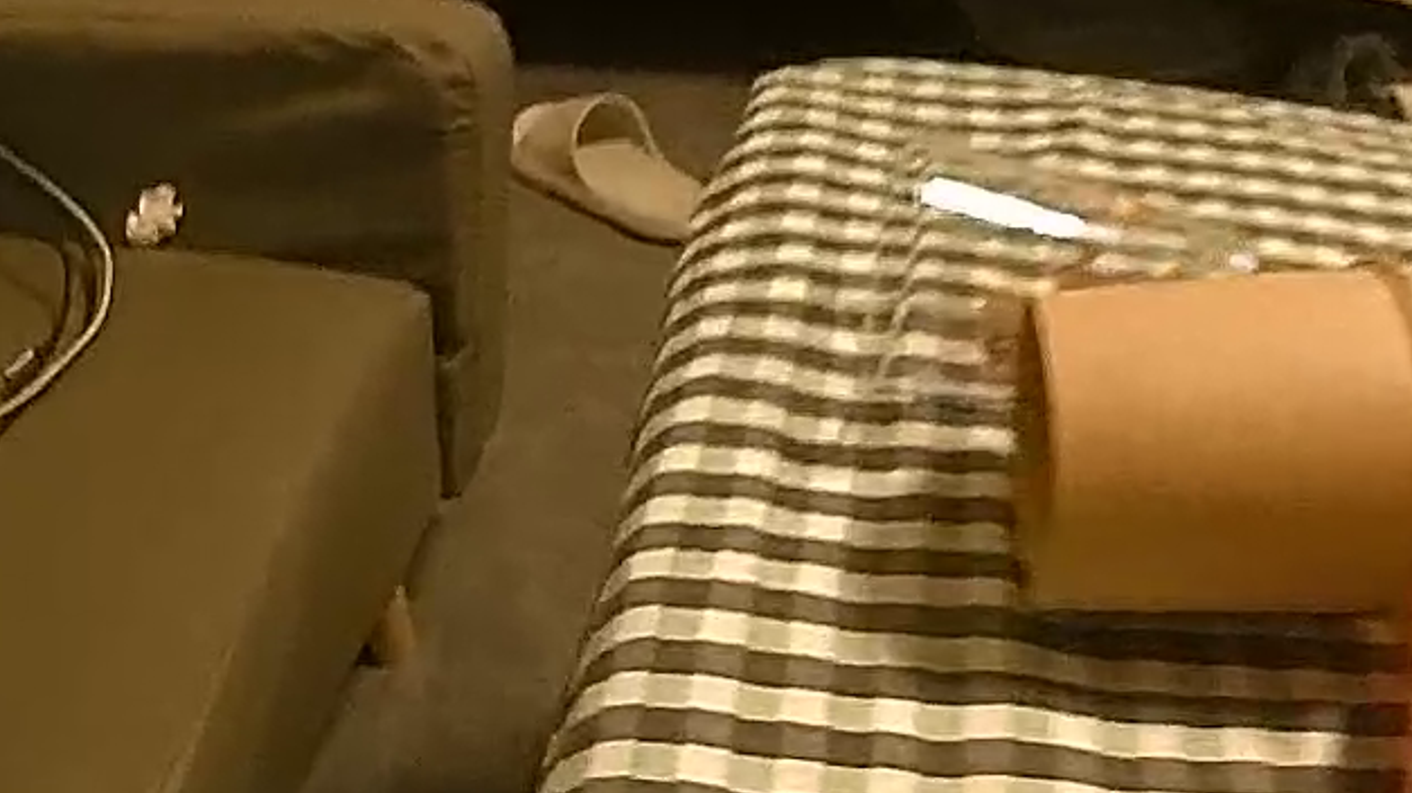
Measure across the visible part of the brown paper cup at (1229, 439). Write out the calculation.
Physical span ~ 7.3 cm
Endpoints: (1229, 278), (1229, 611)
Span in the image = 611 - 278 = 333 px
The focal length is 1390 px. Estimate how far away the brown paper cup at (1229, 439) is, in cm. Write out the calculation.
Depth = focal length * physical span / span in the image = 1390 * 7.3 / 333 = 30.5 cm
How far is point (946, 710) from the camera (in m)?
0.307
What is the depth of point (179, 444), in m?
0.673
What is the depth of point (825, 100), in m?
0.509
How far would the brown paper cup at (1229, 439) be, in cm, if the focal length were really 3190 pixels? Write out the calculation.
Depth = focal length * physical span / span in the image = 3190 * 7.3 / 333 = 69.9 cm
